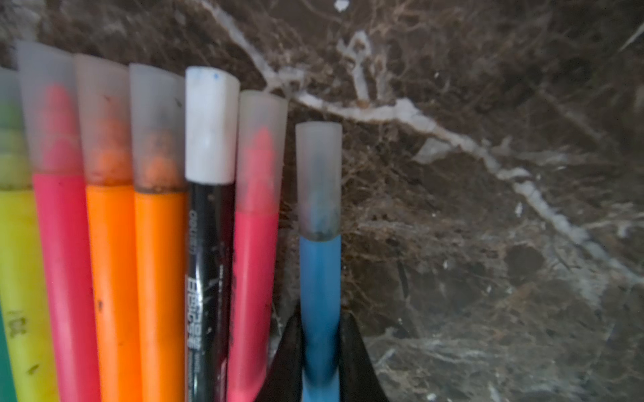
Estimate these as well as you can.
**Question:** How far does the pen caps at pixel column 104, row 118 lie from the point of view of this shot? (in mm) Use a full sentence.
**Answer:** From where the picture was taken, the pen caps at pixel column 104, row 118 is about 69 mm away.

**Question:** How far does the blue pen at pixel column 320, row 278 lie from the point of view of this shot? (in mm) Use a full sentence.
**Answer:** From where the picture was taken, the blue pen at pixel column 320, row 278 is about 77 mm away.

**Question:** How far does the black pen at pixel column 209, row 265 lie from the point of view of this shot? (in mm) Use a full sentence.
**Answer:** From where the picture was taken, the black pen at pixel column 209, row 265 is about 77 mm away.

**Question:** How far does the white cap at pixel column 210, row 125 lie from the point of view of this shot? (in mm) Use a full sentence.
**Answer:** From where the picture was taken, the white cap at pixel column 210, row 125 is about 68 mm away.

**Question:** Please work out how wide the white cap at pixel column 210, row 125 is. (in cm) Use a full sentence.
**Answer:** Width-wise, the white cap at pixel column 210, row 125 comes in at 1.6 cm.

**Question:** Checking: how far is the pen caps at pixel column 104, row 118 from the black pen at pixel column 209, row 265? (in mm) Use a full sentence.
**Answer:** Going straight from the pen caps at pixel column 104, row 118 to the black pen at pixel column 209, row 265 covers 53 mm.

